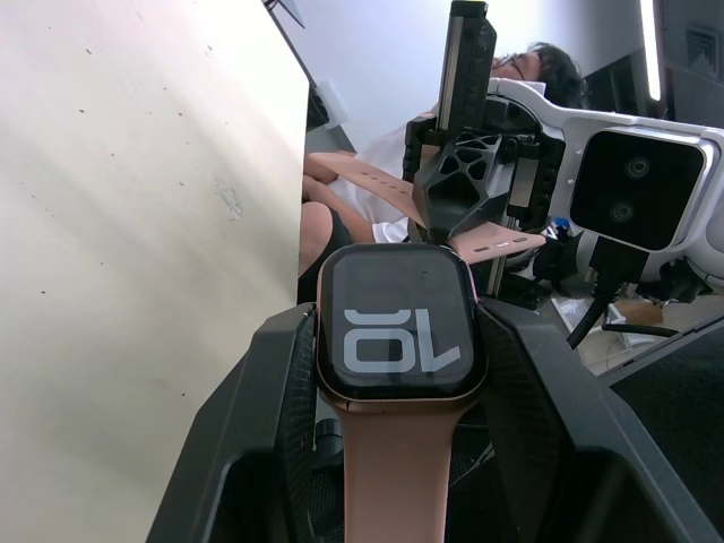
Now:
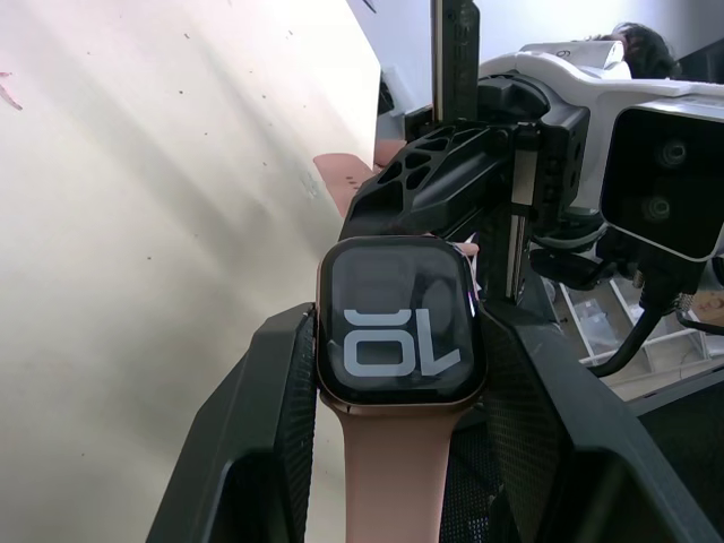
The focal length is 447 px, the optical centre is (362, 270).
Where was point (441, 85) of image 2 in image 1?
moved
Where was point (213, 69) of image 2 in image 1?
[121, 87]
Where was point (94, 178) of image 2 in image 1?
out of view
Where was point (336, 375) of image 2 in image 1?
on the gripper
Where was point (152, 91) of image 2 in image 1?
[48, 110]
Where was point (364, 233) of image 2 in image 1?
moved
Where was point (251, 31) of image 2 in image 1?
[165, 47]
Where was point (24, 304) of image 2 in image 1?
out of view
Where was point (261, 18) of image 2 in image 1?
[177, 34]
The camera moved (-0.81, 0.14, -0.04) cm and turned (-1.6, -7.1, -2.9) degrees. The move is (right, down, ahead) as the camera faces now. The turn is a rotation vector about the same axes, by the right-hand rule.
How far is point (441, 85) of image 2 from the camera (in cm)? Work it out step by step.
In image 1: it moved, so can't triangulate
Depth by eye ~ 14.9 cm
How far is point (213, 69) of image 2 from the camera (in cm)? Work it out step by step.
In image 1: (121, 87)
Lens distortion: small
Corrected for the turn = (121, 87) rotated by (1.6, 7.1, 2.9) degrees = (195, 73)
Disparity in x = 195 - 213 = -18 px
Pixels from centre = 195 - 362 = -167 px
Depth = (focal length * move right - pixels from centre * move ahead) / disparity = (447 * (-0.81) - (-167) * (-0.04)) / (-18) = (-362.07 - 6.68) / (-18) = -368.75 / (-18) = 20.5 cm
